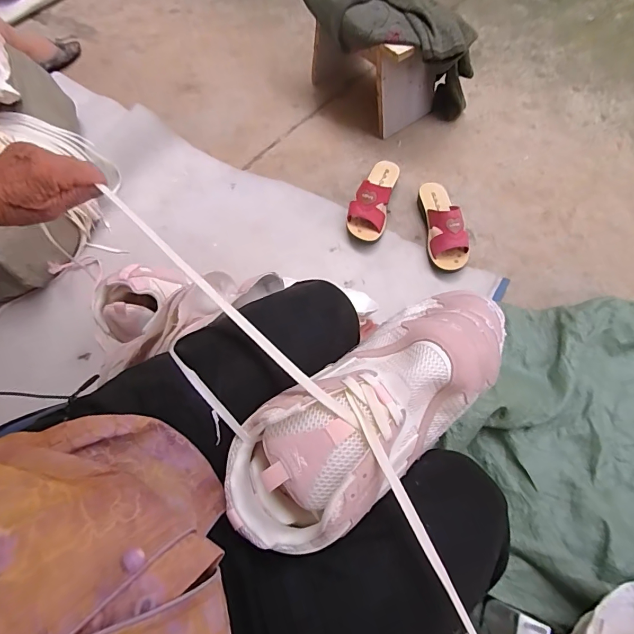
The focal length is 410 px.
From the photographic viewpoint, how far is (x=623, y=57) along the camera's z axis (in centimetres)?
114.6

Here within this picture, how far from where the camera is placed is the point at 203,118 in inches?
43.20

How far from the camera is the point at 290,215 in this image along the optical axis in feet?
3.152

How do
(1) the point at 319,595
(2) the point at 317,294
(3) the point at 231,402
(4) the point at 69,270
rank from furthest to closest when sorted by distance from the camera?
1. (4) the point at 69,270
2. (2) the point at 317,294
3. (3) the point at 231,402
4. (1) the point at 319,595

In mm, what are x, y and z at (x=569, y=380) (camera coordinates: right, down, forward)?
(444, 111, 716)

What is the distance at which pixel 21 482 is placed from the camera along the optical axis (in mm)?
218

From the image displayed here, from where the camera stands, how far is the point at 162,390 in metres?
0.355

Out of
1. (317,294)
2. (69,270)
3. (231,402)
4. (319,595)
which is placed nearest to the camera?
(319,595)

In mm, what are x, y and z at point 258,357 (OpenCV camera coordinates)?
(-52, 36, 364)

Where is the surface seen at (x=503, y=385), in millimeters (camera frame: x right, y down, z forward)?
(320, 118, 696)

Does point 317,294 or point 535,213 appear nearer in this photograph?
point 317,294

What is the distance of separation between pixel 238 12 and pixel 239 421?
1.420 m

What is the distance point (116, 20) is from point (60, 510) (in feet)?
5.255

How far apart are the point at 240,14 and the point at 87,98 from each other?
1.795 ft

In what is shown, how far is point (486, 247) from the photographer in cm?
89.4

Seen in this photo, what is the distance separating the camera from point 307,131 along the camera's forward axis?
1.071m

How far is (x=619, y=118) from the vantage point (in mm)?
1042

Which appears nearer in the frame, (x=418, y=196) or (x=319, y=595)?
(x=319, y=595)

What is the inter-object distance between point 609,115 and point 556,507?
3.238ft

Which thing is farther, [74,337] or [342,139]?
[342,139]

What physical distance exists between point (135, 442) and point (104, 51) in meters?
1.425

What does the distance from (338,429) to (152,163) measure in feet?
3.068

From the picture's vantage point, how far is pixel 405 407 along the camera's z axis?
0.332 metres
